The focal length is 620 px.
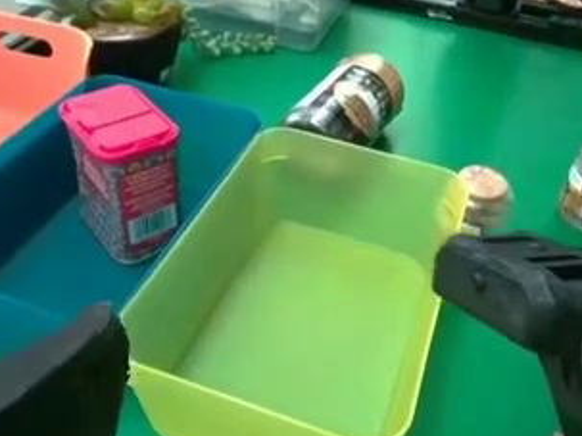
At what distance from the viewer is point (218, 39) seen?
1.915ft

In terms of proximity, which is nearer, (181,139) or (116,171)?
(116,171)

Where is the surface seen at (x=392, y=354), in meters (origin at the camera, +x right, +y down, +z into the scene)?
(0.055, 0.074, 0.336)

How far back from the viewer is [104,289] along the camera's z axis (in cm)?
35.8

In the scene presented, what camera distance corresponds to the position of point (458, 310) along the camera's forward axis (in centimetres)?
36.4

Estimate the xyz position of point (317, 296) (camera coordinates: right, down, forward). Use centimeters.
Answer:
(1.6, 4.6, 36.5)

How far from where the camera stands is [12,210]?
362mm

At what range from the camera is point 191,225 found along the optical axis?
30.6 centimetres

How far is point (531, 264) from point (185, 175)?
298 millimetres

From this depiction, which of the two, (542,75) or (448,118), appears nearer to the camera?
(448,118)

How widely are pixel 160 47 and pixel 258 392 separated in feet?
0.976

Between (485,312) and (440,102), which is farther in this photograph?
(440,102)

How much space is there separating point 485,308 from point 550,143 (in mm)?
379

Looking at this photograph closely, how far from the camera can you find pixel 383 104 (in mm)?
453

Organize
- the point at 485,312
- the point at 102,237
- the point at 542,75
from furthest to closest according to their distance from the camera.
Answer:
the point at 542,75 → the point at 102,237 → the point at 485,312

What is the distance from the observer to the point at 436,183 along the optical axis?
1.181ft

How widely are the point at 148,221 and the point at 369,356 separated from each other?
0.479 feet

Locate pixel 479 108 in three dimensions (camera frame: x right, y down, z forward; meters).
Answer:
(0.166, -0.096, 0.547)

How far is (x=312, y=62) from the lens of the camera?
588 mm

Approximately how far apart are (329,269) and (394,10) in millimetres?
424

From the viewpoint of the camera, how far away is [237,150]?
1.314ft

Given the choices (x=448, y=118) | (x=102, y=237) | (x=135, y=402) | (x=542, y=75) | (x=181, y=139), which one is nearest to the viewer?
(x=135, y=402)

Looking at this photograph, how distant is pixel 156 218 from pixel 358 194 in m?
0.121
